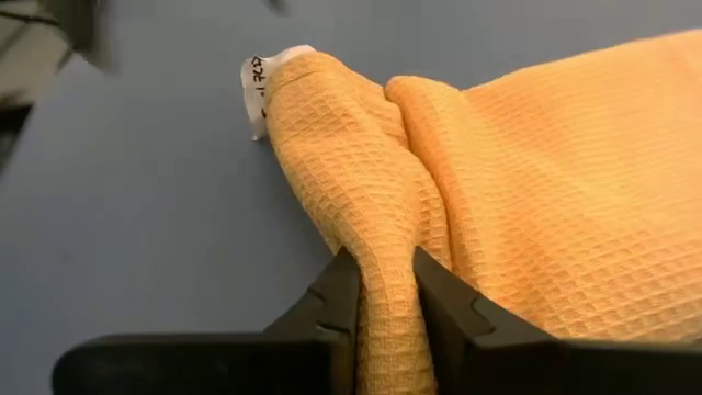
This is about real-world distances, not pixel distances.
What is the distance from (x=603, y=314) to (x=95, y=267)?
6.27 inches

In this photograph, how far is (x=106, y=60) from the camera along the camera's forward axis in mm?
190

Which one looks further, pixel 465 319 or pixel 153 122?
pixel 153 122

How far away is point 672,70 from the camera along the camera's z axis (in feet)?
0.556

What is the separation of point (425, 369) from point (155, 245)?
0.300ft

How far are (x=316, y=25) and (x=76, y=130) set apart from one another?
0.430 ft

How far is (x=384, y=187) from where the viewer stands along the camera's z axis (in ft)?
0.376

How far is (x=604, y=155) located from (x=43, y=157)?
23.3cm

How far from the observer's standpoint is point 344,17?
0.682 feet

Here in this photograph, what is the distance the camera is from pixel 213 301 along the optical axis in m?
0.103

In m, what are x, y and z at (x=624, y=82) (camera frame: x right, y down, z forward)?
(0.130, -0.055, 0.167)

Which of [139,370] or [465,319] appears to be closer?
[139,370]

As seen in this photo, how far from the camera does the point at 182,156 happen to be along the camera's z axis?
141 millimetres

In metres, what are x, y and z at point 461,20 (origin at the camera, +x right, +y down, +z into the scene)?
(0.062, -0.101, 0.201)

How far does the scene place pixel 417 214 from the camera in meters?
0.122

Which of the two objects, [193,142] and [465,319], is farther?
[193,142]

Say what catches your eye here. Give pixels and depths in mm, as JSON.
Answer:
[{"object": "small white tag", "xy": [258, 81], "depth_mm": 158}]

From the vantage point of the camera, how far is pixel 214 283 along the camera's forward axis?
106 millimetres
